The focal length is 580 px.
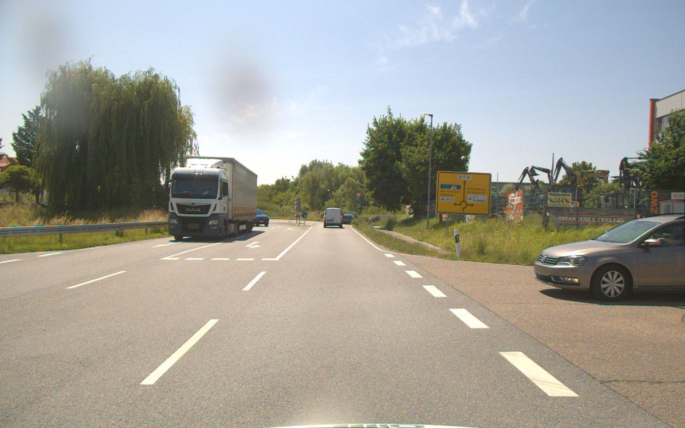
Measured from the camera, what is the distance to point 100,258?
16.9m

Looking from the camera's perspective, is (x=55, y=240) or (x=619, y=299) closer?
(x=619, y=299)

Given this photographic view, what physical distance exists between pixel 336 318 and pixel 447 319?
5.13 feet

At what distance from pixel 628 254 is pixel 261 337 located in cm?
661

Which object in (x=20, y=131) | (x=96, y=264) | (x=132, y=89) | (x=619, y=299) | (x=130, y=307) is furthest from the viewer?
(x=20, y=131)

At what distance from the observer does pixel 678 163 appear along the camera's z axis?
2561cm

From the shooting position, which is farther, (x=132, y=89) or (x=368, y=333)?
(x=132, y=89)

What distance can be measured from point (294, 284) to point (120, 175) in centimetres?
4320

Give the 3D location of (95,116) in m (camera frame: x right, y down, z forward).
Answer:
(-22.23, -7.89, 50.75)

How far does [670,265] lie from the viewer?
9886 mm

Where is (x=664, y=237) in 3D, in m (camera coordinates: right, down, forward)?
(5.53, 0.45, 10.06)

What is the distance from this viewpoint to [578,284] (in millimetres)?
9982

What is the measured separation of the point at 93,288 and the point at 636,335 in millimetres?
9209

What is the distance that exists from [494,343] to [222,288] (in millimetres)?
6001

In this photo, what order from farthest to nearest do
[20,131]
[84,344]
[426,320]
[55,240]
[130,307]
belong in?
[20,131]
[55,240]
[130,307]
[426,320]
[84,344]

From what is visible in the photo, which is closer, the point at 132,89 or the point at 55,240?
the point at 55,240

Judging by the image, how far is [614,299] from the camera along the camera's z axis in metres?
9.87

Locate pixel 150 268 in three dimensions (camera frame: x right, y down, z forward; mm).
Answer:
(-4997, 1383, 14523)

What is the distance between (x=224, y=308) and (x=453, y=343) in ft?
12.4

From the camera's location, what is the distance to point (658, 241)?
31.9ft

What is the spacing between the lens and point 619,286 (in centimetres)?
989

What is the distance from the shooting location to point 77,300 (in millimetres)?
9434

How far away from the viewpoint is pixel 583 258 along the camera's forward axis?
9.98 meters
